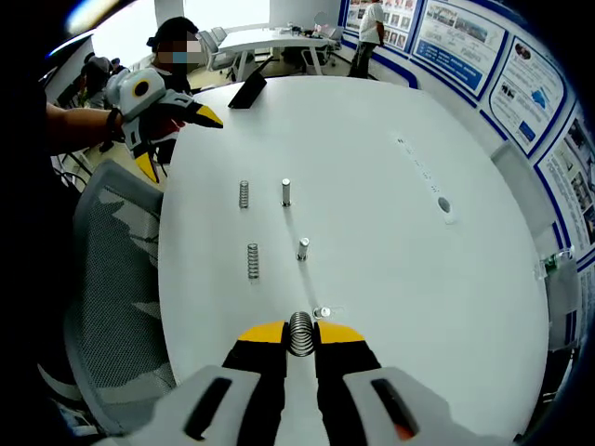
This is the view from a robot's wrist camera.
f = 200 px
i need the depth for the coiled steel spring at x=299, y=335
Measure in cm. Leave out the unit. 10.5
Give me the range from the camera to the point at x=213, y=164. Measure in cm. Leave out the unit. 36.7
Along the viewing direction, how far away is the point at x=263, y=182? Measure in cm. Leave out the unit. 35.0
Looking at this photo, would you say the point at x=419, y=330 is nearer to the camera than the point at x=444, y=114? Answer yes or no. yes
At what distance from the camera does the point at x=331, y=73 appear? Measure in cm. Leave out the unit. 234.6
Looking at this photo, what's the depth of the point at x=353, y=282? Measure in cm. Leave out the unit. 27.7
